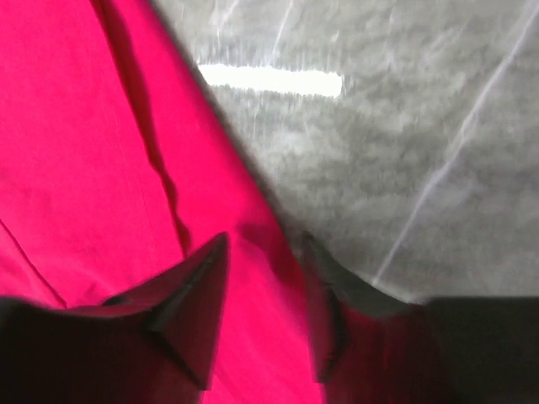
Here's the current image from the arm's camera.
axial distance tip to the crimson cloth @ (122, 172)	4 cm
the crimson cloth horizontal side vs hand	Left
